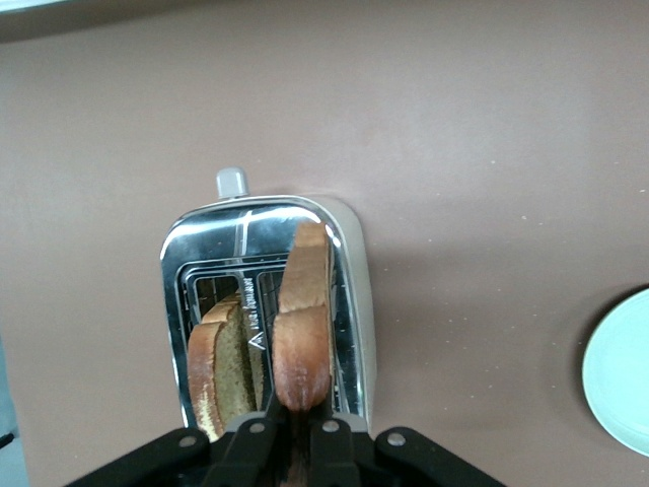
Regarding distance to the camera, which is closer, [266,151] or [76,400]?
[266,151]

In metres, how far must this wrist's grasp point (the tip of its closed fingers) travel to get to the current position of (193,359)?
0.13

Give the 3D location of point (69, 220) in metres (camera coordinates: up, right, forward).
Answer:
(0.036, -0.346, 0.521)

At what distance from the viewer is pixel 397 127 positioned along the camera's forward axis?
0.44 m

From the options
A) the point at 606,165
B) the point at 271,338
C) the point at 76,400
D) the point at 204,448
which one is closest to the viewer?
the point at 204,448

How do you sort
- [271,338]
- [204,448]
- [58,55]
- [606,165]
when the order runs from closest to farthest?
1. [204,448]
2. [271,338]
3. [606,165]
4. [58,55]

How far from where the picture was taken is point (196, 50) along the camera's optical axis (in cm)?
46.8

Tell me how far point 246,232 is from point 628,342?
1.409 feet

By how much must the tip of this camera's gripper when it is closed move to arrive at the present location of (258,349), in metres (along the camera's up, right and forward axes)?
(-0.017, -0.044, 0.140)

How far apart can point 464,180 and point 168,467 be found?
0.41 meters

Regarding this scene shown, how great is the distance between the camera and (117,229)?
512 millimetres

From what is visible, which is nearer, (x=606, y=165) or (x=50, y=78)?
(x=606, y=165)

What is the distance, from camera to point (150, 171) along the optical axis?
496 millimetres

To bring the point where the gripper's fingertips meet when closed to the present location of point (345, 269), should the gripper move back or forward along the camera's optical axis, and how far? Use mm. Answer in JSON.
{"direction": "forward", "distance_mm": 124}

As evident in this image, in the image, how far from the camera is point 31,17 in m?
0.49

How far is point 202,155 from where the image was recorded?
0.48 m

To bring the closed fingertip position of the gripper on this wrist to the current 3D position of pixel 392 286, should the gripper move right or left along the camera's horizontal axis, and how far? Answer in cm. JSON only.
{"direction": "right", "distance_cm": 8.7}

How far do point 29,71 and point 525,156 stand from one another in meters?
0.62

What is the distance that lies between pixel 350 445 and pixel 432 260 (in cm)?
36.9

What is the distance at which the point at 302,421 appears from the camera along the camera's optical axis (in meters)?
0.12

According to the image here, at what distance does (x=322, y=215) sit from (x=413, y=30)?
0.28m

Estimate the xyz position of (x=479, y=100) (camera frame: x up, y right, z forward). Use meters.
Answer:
(0.160, 0.165, 0.427)

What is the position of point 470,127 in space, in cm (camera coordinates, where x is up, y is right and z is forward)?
(13.3, 15.7, 43.2)

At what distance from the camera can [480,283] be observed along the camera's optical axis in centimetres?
45.1

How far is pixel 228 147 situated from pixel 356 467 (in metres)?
0.44

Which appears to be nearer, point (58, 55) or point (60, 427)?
point (58, 55)

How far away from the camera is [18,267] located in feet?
1.78
